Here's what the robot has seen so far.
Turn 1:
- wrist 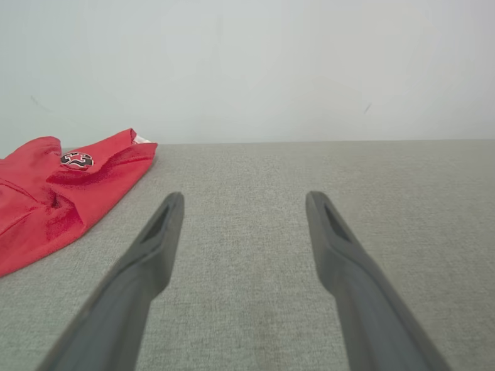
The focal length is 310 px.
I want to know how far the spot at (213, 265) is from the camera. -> 21.3 centimeters, roughly.
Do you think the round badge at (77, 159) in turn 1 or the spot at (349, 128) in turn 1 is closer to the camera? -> Pretty sure it's the round badge at (77, 159) in turn 1.
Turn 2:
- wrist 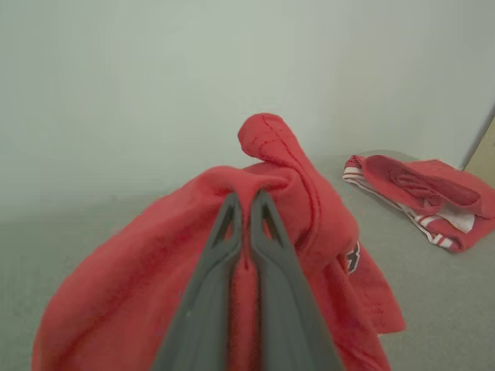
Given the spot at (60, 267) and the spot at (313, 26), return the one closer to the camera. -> Should be the spot at (60, 267).
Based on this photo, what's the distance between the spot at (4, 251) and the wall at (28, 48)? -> Roughly 22.9 centimeters in a straight line.
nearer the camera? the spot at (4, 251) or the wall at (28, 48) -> Going with the spot at (4, 251).
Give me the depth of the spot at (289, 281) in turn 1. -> The camera is 20.2 centimeters from the spot at (289, 281) in turn 1.
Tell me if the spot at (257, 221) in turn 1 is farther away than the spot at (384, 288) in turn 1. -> Yes
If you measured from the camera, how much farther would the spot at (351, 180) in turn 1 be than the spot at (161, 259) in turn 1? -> It's 22.7 centimeters deeper.
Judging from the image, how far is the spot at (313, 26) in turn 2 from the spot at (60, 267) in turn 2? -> Around 49.4 centimeters, point to point.
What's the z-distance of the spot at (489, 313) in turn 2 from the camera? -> Roughly 26.3 centimeters from the viewpoint.
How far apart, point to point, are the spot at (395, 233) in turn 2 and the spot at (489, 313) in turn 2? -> It comes to 10.4 centimeters.
